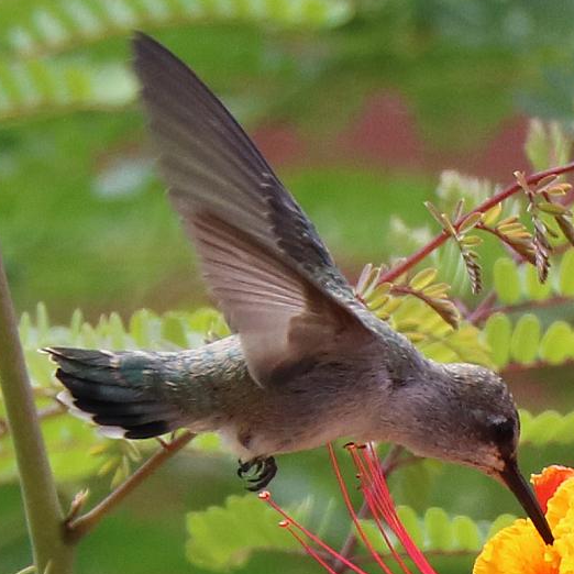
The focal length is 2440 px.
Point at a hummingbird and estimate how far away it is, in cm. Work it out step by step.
Location: (277, 322)
Endpoints: (134, 68), (550, 540)
Size in pixels = sqrt((550 - 134)**2 + (540 - 68)**2) = 629 px
True size ~ 9.9 cm
Distance = focal length * true size / size in pixels = 2440 * 9.9 / 629 = 38.4 cm
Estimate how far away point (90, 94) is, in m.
0.546
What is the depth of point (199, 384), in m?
0.400
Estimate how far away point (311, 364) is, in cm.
39.0
